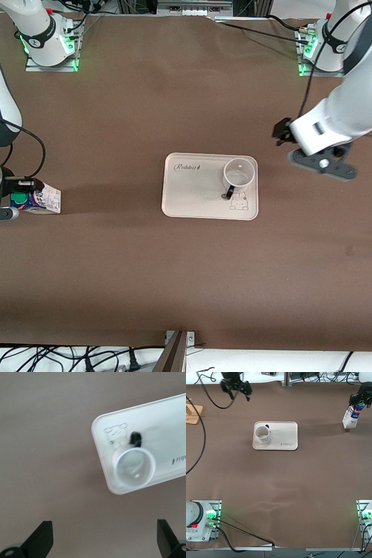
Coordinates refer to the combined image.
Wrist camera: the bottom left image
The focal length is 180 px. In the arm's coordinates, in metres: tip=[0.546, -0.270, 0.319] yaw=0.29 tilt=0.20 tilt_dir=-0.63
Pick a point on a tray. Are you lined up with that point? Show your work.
Tray: pixel (177, 430)
Spot straight below the gripper: (98, 451)
Gap right in the picture ≈ 0.220 m
Gap up in the picture ≈ 0.047 m
Picture right, in the arm's axes = (cos(yaw), sin(yaw)) = (cos(0.29), sin(0.29)) = (0.958, 0.286)
Picture up, in the arm's axes = (-sin(yaw), cos(yaw)) = (-0.286, 0.958)
Move = gap right * picture right + gap up * picture up = 0.220 * (0.958, 0.286) + 0.047 * (-0.286, 0.958) = (0.197, 0.108) m
New position = tip + move = (0.546, -0.270) + (0.197, 0.108) = (0.743, -0.162) m
Distance to move = sqrt(0.197^2 + 0.108^2) = 0.225 m
Lined up (within 0.02 m)? 0.225 >= 0.02, so no
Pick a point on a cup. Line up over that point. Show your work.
Cup: pixel (135, 466)
Spot straight below the gripper: (98, 451)
Gap right in the picture ≈ 0.099 m
Gap up in the picture ≈ -0.047 m
Picture right, in the arm's axes = (cos(yaw), sin(yaw)) = (cos(0.29), sin(0.29)) = (0.958, 0.286)
Picture up, in the arm's axes = (-sin(yaw), cos(yaw)) = (-0.286, 0.958)
Move = gap right * picture right + gap up * picture up = 0.099 * (0.958, 0.286) + (-0.047) * (-0.286, 0.958) = (0.108, -0.017) m
New position = tip + move = (0.546, -0.270) + (0.108, -0.017) = (0.654, -0.287) m
Distance to move = sqrt(0.108^2 + (-0.017)^2) = 0.109 m
Lined up before moving (within 0.02 m)? 0.109 >= 0.02, so no
